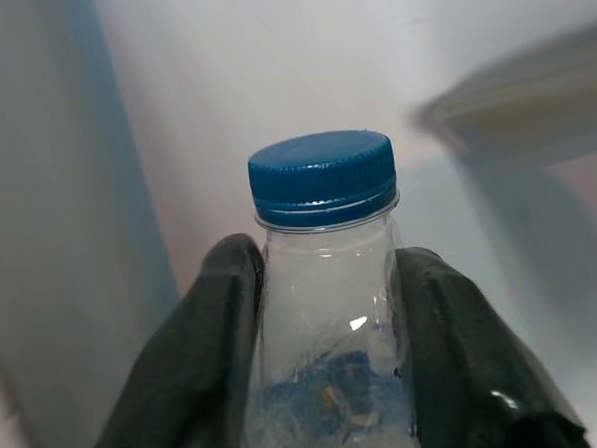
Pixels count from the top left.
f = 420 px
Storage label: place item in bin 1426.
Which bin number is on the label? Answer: 1426
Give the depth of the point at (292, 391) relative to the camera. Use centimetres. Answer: ~9.7 centimetres
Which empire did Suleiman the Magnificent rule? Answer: The Ottoman Empire
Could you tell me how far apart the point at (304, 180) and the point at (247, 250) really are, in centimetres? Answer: ~2.2 centimetres
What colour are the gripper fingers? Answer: Black
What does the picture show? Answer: A close view of a clear plastic bottle with a screw top between two dark gripper fingers, against a blurry pale background.
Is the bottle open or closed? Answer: The bottle is closed, with its cap on.
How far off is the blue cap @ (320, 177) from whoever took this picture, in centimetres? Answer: ~7.7 centimetres
